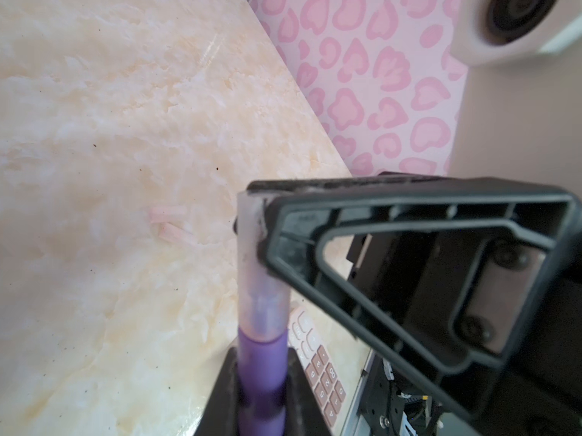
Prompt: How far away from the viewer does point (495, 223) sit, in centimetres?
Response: 7.1 centimetres.

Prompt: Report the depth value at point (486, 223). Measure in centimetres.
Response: 7.1 centimetres.

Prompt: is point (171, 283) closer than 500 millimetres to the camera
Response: Yes.

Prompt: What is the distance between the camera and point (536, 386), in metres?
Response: 0.074 metres.

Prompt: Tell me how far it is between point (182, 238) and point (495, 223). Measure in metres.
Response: 0.250 metres.

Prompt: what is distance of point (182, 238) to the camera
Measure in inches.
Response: 10.1 inches.

